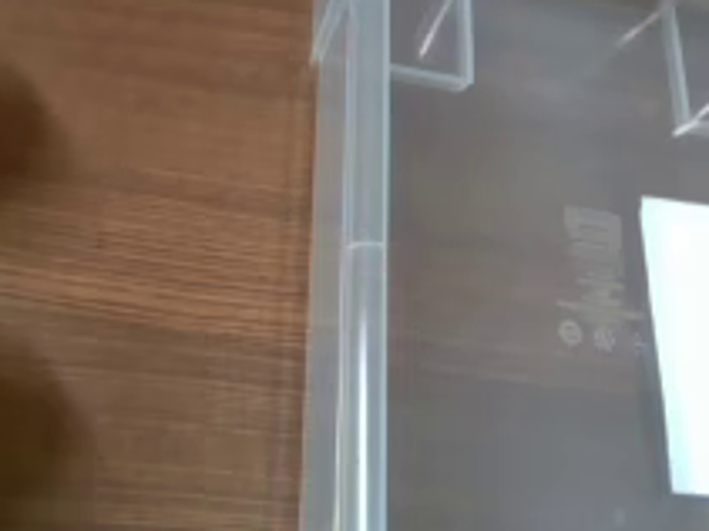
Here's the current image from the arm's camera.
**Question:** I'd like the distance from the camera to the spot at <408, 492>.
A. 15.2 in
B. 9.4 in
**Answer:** A.

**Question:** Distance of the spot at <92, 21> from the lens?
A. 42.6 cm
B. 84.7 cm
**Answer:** A.

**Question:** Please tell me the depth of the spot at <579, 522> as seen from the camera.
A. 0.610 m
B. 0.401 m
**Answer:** B.

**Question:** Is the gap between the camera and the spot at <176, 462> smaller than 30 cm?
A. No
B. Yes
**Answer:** A.

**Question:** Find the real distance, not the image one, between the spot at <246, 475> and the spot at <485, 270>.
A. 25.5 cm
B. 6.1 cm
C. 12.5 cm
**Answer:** C.

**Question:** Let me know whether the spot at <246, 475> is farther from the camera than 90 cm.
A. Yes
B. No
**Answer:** B.

